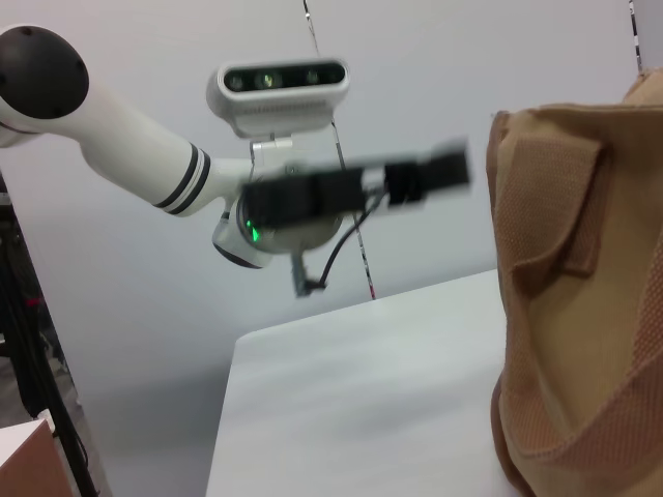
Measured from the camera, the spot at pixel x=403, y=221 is 85.7 centimeters away.
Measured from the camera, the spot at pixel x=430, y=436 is 47.4 centimeters away.
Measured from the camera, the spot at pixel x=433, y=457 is 44.6 centimeters away.
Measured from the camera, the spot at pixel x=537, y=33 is 82.4 centimeters away.
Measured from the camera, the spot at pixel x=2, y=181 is 80.3 centimeters away.
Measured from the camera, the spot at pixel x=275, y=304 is 85.4 centimeters away.
